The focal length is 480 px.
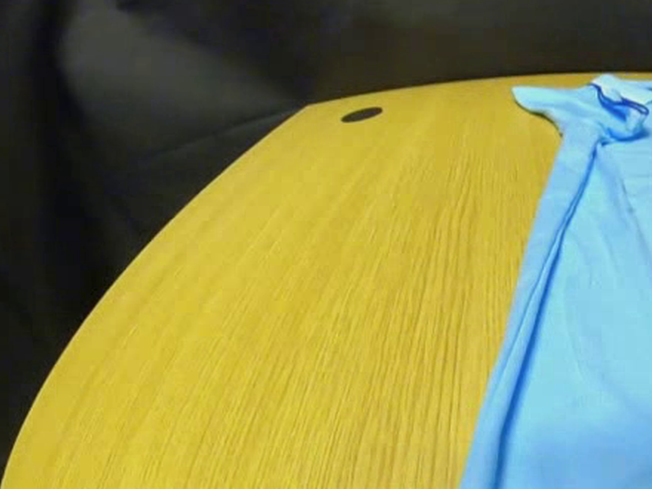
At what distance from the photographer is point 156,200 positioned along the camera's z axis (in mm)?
801

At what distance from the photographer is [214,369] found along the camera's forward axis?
24.7 cm

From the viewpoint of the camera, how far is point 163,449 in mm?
211

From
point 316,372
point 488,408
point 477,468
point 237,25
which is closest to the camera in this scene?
point 477,468

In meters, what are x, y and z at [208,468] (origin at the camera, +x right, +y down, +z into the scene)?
(-0.064, 0.105, 0.190)

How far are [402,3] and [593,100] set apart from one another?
13.06 inches

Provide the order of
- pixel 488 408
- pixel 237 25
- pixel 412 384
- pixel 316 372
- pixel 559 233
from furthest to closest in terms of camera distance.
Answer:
pixel 237 25 > pixel 559 233 > pixel 316 372 > pixel 412 384 > pixel 488 408

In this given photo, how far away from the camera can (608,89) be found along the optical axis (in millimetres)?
433

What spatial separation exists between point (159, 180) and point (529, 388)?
2.482 ft

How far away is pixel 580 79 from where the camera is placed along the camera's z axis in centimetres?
54.6

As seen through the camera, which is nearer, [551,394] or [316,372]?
[551,394]

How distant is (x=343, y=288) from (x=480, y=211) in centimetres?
10.6

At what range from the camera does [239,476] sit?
7.09 inches

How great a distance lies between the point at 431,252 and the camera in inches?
10.54

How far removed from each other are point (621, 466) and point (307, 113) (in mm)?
671

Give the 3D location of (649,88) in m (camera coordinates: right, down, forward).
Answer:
(0.354, -0.232, 0.443)

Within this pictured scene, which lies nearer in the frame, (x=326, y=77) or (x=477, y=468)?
(x=477, y=468)

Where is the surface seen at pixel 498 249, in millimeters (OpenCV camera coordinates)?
(95, 3, 249)

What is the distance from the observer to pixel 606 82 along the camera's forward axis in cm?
46.0

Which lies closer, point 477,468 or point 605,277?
point 477,468

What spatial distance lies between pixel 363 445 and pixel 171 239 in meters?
0.32

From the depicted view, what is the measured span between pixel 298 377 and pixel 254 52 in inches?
24.97

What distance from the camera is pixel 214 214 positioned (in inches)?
17.41
